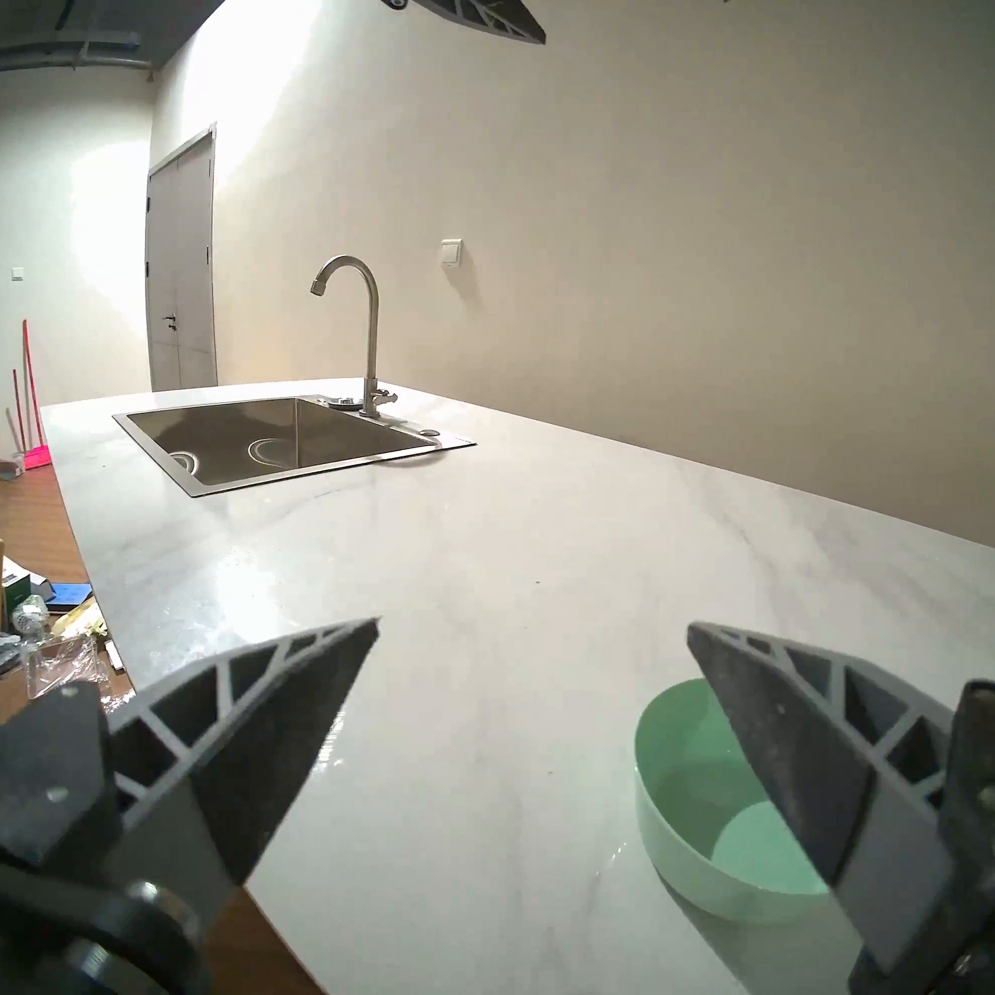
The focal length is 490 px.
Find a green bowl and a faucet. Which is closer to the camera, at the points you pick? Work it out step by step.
Green bowl: pixel (718, 841), depth: about 20.1 cm
Faucet: pixel (334, 264), depth: about 76.9 cm
Comparison: 20.1 < 76.9
Closer: green bowl
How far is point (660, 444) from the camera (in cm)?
119.0
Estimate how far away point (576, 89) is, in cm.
110.0
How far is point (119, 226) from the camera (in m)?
2.941
